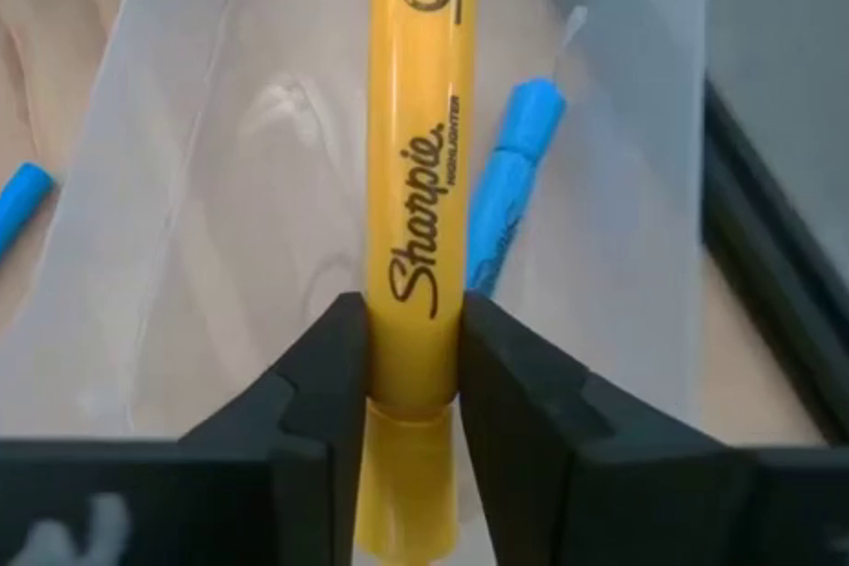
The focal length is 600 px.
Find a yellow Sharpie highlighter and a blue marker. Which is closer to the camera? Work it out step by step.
Yellow Sharpie highlighter: pixel (421, 165), depth: about 9.4 cm
Blue marker: pixel (504, 202), depth: about 18.1 cm
Depths: 9.4 < 18.1
Closer to the camera: yellow Sharpie highlighter
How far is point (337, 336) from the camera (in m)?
0.086
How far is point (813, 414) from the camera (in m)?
0.181
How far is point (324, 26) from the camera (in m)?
0.219
